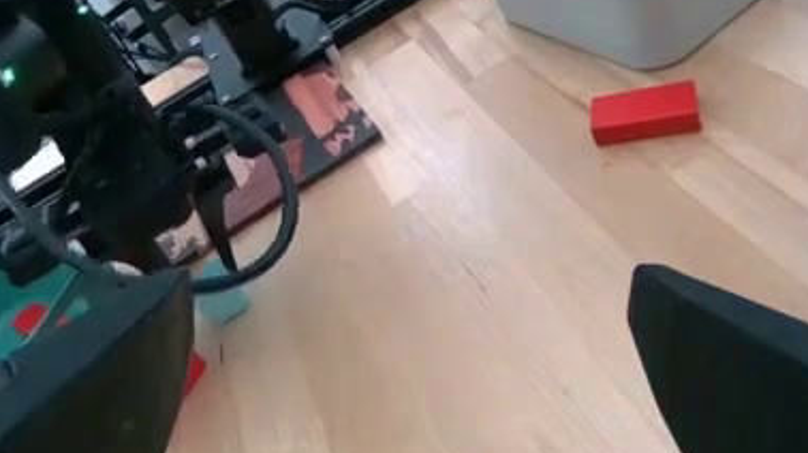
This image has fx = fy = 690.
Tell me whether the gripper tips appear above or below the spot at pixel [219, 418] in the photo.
above
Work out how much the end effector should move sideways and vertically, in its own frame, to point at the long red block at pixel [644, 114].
right: 162mm, then down: 55mm
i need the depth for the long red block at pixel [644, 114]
~411mm
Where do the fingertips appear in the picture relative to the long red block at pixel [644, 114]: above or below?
below
